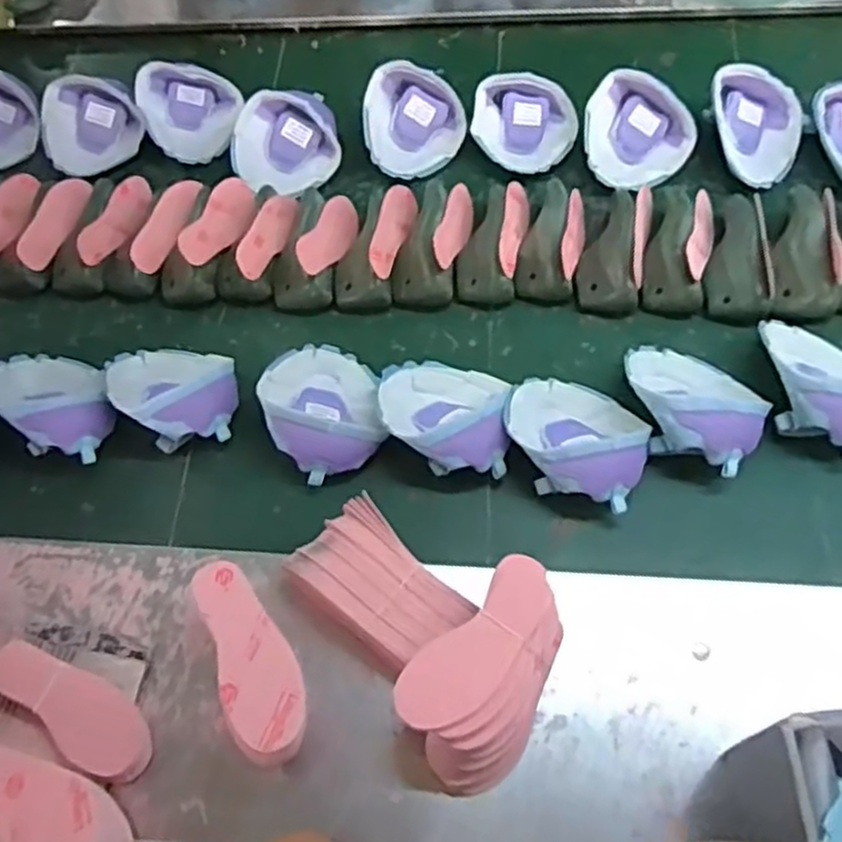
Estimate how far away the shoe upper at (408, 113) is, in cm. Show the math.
Edge pixels: (408, 60), (408, 180)
Actual size ≈ 14.9 cm
Size in the image = 180 - 60 = 120 px
Focal length ≈ 770 px
Distance = focal length * actual size / size in the image = 770 * 14.9 / 120 = 95.6 cm
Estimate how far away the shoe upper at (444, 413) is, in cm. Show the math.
Edge pixels: (378, 391), (510, 391)
Actual size ≈ 13.2 cm
Size in the image = 510 - 378 = 132 px
Distance = focal length * actual size / size in the image = 770 * 13.2 / 132 = 77.0 cm
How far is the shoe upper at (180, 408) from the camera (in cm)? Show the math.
Edge pixels: (106, 395), (238, 395)
Actual size ≈ 13.6 cm
Size in the image = 238 - 106 = 132 px
Distance = focal length * actual size / size in the image = 770 * 13.6 / 132 = 79.3 cm
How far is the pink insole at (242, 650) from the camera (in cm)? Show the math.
Edge pixels: (225, 560), (277, 764)
Actual size ≈ 16.0 cm
Size in the image = sqrt((277 - 225)^2 + (764 - 560)^2) = 211 px
Distance = focal length * actual size / size in the image = 770 * 16.0 / 211 = 58.4 cm
